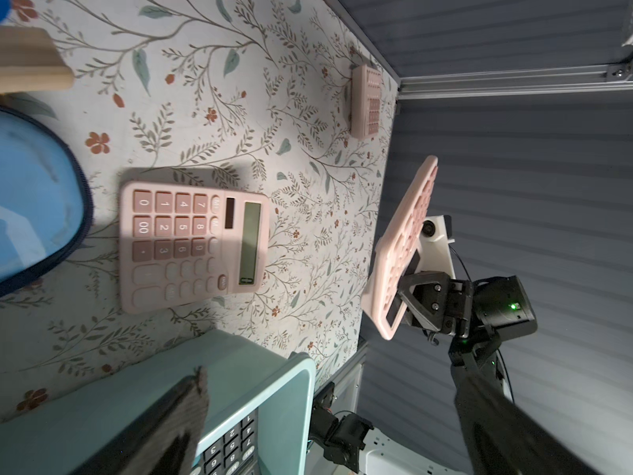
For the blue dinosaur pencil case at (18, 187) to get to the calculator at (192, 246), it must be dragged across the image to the right.
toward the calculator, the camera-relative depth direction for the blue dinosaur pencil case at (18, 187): farther
